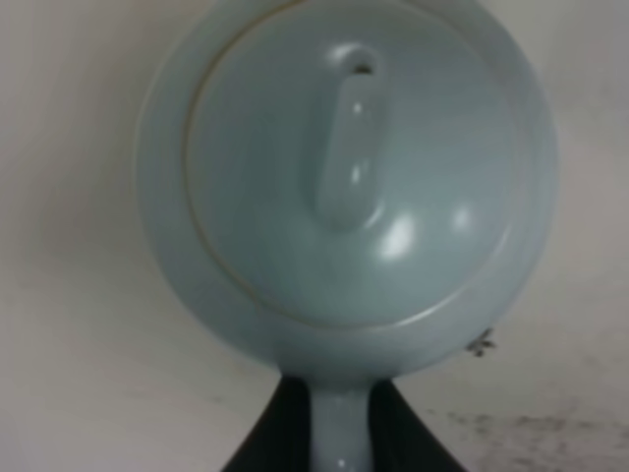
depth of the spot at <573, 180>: 20.7 centimeters
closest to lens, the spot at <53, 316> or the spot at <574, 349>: The spot at <574, 349>
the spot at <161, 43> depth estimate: 24.6 centimeters
